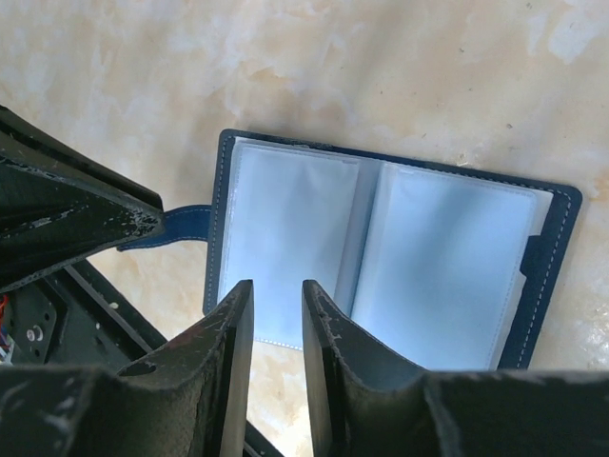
Please report the distance between the lens and the spot at pixel (595, 162). Give it in inches. Reply in plain English.
=> 6.0 inches, roughly.
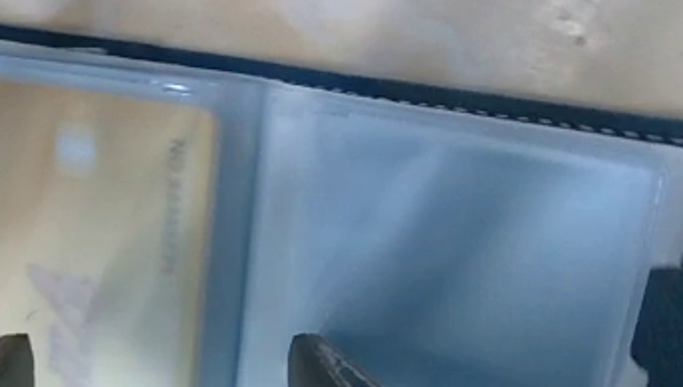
Please report the distance between the lens and the spot at pixel (529, 169). Give it in inches. Reply in plain English.
=> 5.6 inches, roughly.
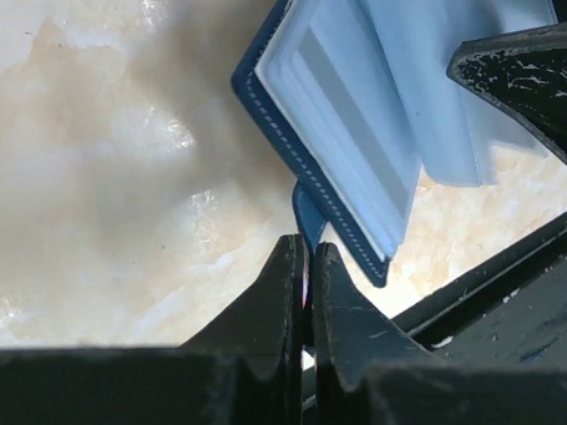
Please report the distance between the lens and the spot at pixel (272, 228). Give it in inches. Reply in plain English.
=> 8.4 inches, roughly.
